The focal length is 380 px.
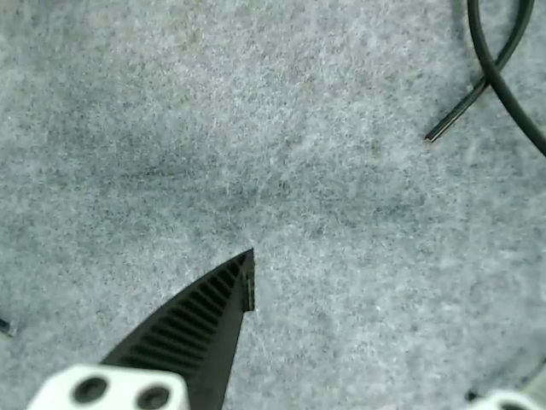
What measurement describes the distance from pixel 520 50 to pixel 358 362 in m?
0.14

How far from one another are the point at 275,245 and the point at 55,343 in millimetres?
116

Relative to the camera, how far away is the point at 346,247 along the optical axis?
156 millimetres

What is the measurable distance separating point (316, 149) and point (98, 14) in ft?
0.37

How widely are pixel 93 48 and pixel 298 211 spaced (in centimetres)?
11.5

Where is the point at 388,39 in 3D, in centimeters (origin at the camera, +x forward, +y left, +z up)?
(15.0, -4.5, 6.4)

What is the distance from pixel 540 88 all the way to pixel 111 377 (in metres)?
0.17

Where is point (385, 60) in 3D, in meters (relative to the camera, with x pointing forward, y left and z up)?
(0.151, -0.044, 0.056)

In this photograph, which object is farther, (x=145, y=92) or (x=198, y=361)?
(x=145, y=92)

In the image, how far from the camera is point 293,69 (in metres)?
0.16

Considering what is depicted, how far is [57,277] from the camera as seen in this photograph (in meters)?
0.18

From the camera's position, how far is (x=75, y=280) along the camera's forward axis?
0.18 metres

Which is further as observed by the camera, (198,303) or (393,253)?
(393,253)

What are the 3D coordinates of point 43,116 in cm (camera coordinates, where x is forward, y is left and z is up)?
(17.6, 10.4, 4.0)

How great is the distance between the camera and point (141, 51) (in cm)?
16.7

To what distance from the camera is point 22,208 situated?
0.591 ft

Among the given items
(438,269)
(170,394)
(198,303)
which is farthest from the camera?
(438,269)

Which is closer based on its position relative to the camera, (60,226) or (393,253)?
(393,253)

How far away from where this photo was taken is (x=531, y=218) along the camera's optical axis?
0.14m

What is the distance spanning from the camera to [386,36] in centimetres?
15.0

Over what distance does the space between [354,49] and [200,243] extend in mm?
101

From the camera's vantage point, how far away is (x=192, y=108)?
0.539ft

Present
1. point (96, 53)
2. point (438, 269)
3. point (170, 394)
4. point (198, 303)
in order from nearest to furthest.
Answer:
point (170, 394) → point (198, 303) → point (438, 269) → point (96, 53)
